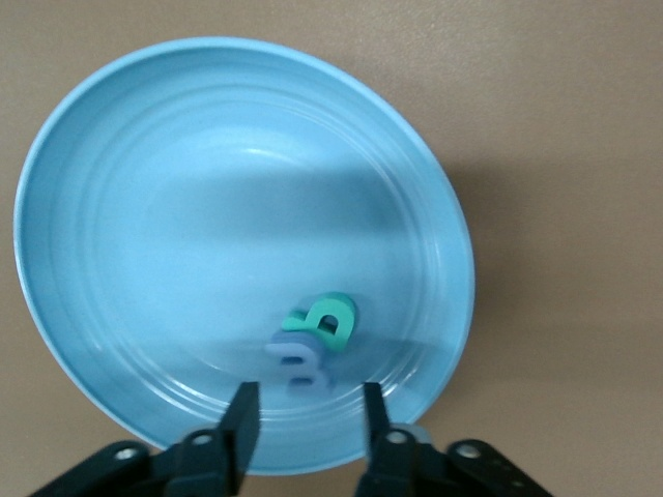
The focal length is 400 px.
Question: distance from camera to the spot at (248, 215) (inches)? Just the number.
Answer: 7.1

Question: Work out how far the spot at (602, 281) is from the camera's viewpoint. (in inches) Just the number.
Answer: 7.0

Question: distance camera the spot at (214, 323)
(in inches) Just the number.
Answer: 7.8

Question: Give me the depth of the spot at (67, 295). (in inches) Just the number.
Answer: 7.4

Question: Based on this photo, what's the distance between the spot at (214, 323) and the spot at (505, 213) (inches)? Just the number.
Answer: 5.7

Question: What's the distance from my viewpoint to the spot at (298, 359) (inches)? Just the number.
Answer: 7.6

